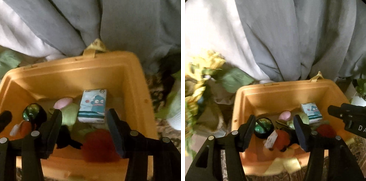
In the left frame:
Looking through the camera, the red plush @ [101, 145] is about 17 cm away.
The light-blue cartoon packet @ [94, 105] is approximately 5 cm in width.
